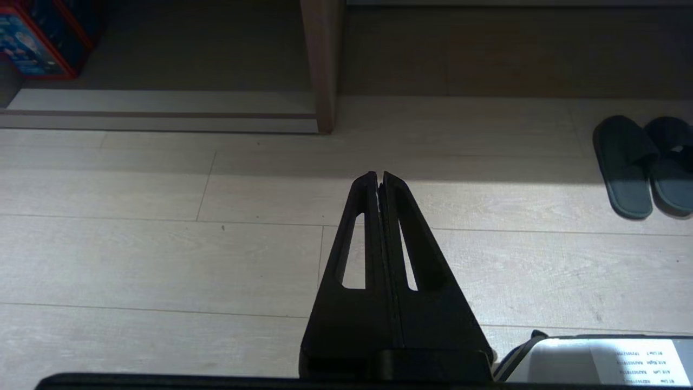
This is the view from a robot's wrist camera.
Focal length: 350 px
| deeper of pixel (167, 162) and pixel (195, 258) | pixel (167, 162) |
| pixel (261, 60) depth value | 0.918 m |
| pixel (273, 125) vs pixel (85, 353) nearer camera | pixel (85, 353) |
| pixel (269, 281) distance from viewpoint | 0.719 m |
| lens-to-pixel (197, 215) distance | 0.795 m |
